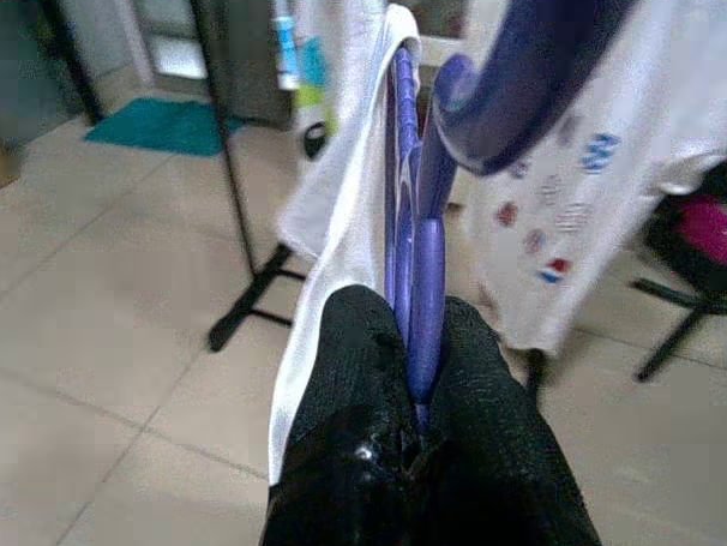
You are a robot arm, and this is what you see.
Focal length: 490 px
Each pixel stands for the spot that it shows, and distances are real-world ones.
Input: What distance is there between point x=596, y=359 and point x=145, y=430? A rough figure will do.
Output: about 35 inches
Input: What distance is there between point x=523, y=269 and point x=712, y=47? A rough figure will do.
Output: about 14 inches
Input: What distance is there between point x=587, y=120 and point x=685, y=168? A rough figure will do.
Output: about 5 inches
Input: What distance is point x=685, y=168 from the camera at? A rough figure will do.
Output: about 19 inches
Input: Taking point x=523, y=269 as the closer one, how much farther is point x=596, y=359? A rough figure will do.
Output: about 10 inches
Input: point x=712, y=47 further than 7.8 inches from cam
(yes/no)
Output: yes
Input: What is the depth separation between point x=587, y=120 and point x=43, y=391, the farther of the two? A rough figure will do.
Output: about 15 inches
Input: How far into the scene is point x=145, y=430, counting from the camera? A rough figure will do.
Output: about 35 inches
